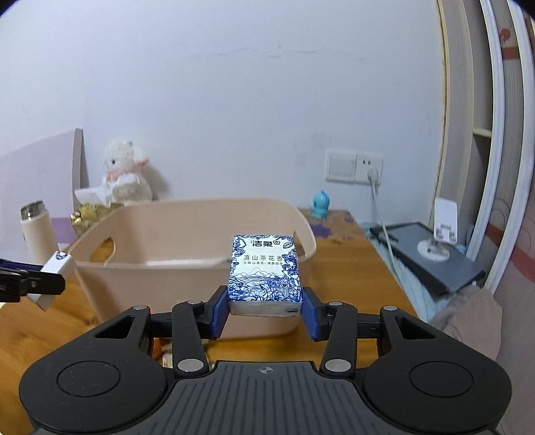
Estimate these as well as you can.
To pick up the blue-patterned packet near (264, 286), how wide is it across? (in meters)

My estimate is 0.040 metres.

